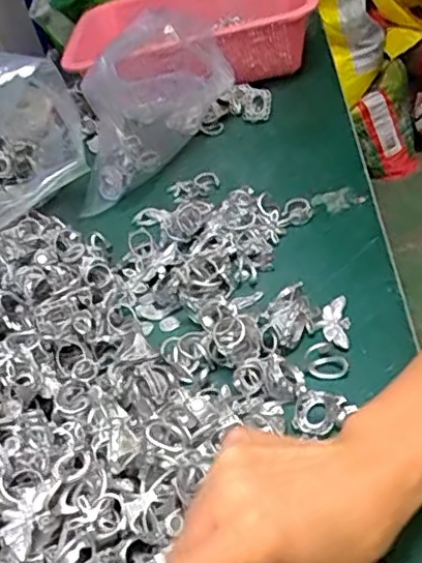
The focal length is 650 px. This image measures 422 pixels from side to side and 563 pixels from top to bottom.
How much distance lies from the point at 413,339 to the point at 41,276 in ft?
0.884

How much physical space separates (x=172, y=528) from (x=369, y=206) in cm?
33.4

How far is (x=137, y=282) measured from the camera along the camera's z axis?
54.3 centimetres

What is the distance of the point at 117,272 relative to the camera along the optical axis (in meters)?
0.551

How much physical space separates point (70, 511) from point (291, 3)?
783 millimetres

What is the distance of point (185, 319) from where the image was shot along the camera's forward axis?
502mm

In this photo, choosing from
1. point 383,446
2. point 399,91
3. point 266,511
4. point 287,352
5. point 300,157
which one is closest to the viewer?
point 266,511

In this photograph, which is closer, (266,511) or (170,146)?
(266,511)

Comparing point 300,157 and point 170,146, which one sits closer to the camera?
point 300,157

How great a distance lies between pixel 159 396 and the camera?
0.425 m

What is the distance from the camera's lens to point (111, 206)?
25.20 inches

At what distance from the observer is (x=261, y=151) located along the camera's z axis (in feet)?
2.156

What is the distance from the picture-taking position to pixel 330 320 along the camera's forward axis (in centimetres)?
46.0

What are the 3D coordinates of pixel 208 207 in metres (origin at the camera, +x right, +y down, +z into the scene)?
(-0.002, -0.067, 0.593)

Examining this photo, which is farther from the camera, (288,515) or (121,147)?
(121,147)

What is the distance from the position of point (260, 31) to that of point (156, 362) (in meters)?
0.449

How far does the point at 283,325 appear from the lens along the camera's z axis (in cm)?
44.0

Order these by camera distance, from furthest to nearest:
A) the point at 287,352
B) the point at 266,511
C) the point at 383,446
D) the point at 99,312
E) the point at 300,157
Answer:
the point at 300,157 > the point at 99,312 > the point at 287,352 > the point at 383,446 > the point at 266,511

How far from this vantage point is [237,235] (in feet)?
1.807

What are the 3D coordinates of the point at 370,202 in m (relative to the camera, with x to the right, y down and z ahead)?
(0.140, -0.069, 0.566)

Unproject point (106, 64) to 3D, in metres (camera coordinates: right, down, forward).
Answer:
(-0.093, -0.192, 0.580)

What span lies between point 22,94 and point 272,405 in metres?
0.393
